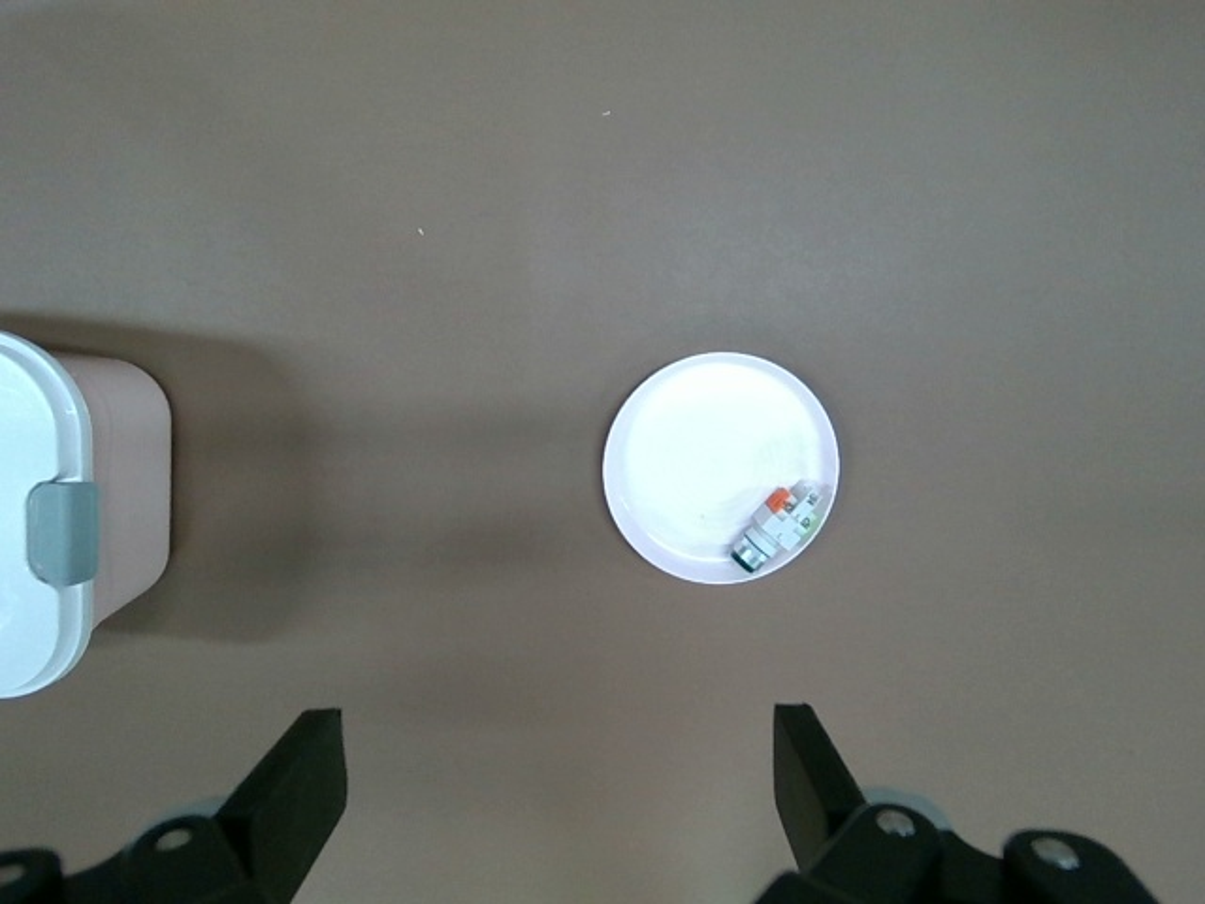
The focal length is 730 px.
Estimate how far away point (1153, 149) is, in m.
0.54
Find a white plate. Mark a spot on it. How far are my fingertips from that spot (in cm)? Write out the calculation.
Where the fingertips would meet: pixel (558, 720), depth: about 16.4 cm
White plate: pixel (722, 428), depth: about 58.0 cm
Ahead = object depth - fingertip depth = 58.0 - 16.4 = 41.6 cm
Right of the fingertips: about 10.2 cm
Down from the fingertips: about -8.1 cm
Straight-line distance = sqrt(ahead^2 + right^2 + down^2) = sqrt(41.6^2 + 10.2^2 + (-8.1)^2) = 43.6 cm
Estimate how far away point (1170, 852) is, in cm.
63.0
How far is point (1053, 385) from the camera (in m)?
0.57
